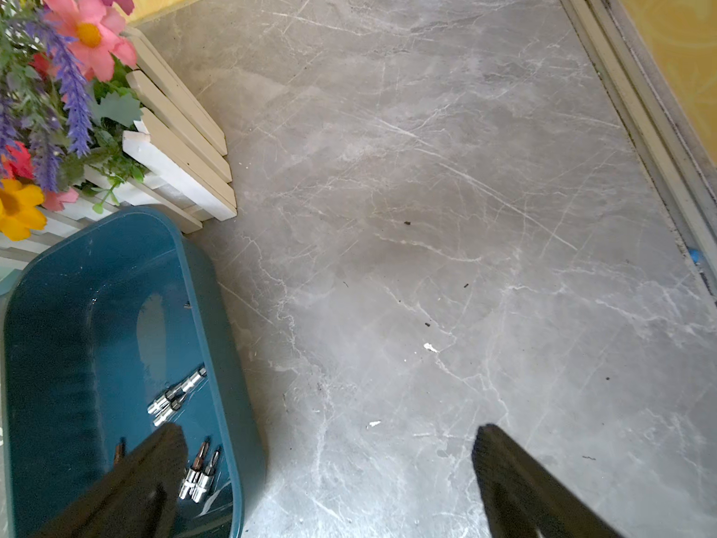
Operator: if the hand moves 10 inches straight ahead, does it still fall short of the glossy teal plastic storage box at <116, 320>
Answer yes or no.
Robot: No.
Operator: Which way should I jog the tool to line it up with the glossy teal plastic storage box at <116, 320>, left or right?
Robot: Easy: left.
